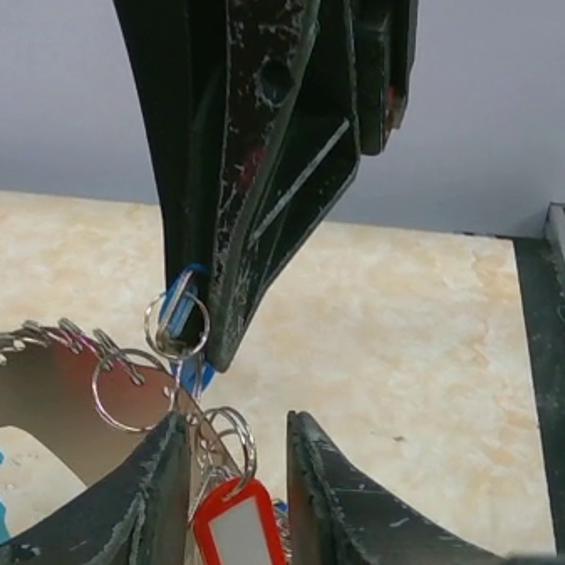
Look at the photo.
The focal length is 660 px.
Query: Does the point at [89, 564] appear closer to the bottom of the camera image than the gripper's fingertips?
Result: Yes.
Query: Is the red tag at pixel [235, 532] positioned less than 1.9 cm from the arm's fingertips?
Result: No.
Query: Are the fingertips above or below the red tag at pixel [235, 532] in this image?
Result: Above.
